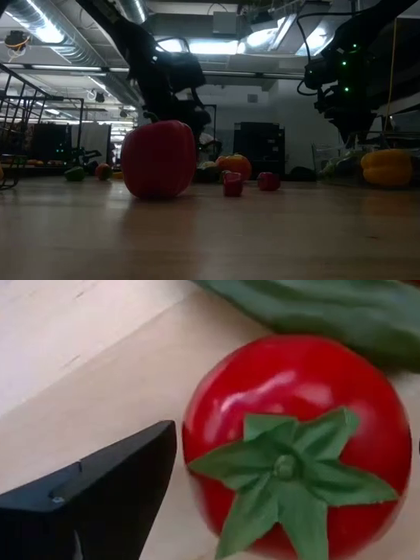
How far to go forward till I'm level with the dark green pepper seen at [314, 291]? No need to be exact. Reply in plain English.

The forward offset of the dark green pepper seen at [314, 291] from the gripper's fingertips along the gripper's axis is 2 centimeters.

What distance lies between the tomato seen at [295, 441] and the tips of the gripper? No need to be exact. Reply in plain English.

The tomato seen at [295, 441] is located 3 centimeters from the end effector's fingertips.

Which way should you move, and how far in each direction, so you point directly at the dark green pepper seen at [314, 291]? No need to be exact. Reply in plain English.

The end effector points straight at the dark green pepper seen at [314, 291] after shifting 1 centimeter right and 4 centimeters up.

